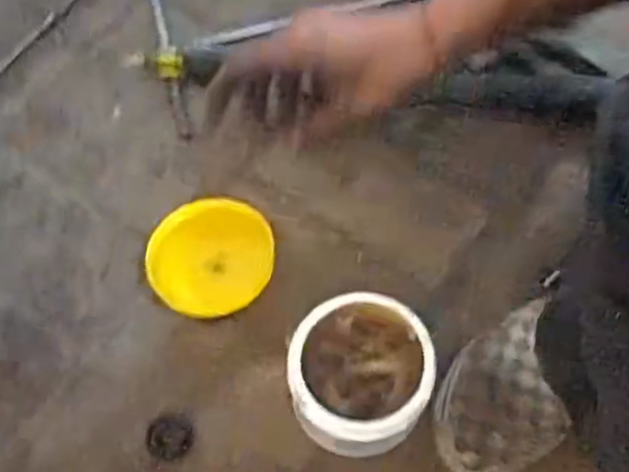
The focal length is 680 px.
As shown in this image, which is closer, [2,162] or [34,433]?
[34,433]

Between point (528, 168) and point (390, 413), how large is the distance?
0.292 m

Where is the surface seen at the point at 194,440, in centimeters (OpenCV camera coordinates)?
(-9.6, 16.4, 52.0)

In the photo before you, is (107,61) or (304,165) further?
(107,61)

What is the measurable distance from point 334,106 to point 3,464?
1.213 feet

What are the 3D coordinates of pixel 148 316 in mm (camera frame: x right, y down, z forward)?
(-140, 70, 569)

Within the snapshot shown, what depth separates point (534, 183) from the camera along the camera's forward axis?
24.84 inches

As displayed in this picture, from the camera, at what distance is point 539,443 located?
0.466 metres

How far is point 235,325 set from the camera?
0.559 meters

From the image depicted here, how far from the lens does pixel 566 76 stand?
2.050 feet

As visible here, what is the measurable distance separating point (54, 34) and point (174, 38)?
0.381 ft

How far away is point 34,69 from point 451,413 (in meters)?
0.519

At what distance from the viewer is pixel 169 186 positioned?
629 millimetres

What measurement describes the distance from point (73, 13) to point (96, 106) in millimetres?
106

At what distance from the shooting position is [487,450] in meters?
0.474

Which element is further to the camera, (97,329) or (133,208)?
(133,208)

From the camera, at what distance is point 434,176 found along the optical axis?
626mm

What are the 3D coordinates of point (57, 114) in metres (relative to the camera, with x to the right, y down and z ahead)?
(-0.244, -0.110, 0.675)

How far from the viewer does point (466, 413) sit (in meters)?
0.483

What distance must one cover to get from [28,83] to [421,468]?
1.705ft

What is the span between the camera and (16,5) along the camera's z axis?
76.4 cm

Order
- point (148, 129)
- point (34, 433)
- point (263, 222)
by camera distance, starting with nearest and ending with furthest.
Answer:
1. point (34, 433)
2. point (263, 222)
3. point (148, 129)

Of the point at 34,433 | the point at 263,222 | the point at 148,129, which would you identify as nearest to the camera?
the point at 34,433
